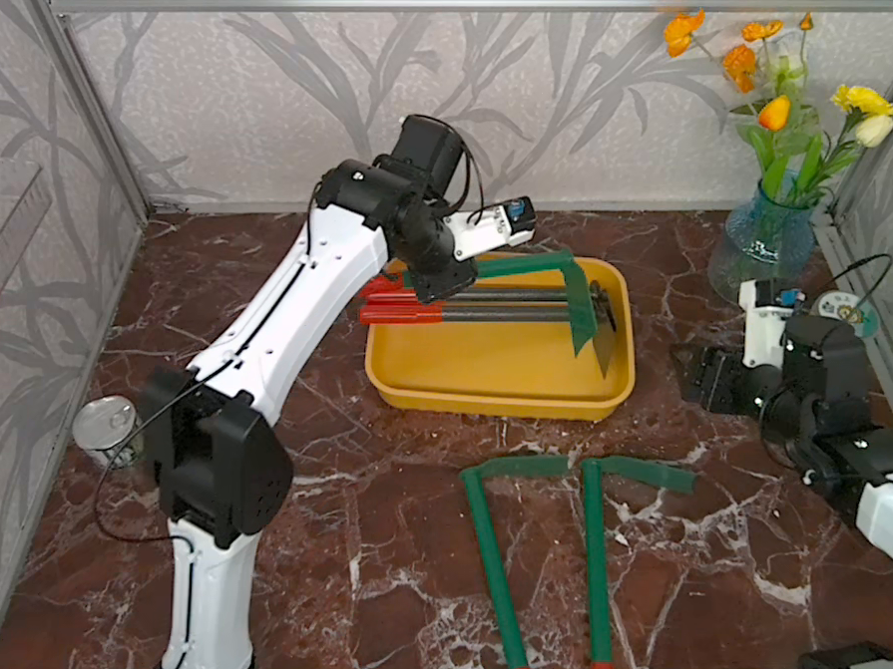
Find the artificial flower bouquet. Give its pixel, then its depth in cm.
(797, 152), 95.8 cm
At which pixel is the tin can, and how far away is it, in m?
(108, 427), 0.919 m
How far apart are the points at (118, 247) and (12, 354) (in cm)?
32.6
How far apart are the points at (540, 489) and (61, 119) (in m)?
0.839
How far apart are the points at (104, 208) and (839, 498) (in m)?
1.094
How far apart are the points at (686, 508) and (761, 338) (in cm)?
27.8
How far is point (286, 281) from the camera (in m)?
0.560
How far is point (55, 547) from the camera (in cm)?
87.8
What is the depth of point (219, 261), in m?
1.167
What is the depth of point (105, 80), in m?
1.076
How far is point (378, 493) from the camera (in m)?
0.924
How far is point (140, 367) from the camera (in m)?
1.045
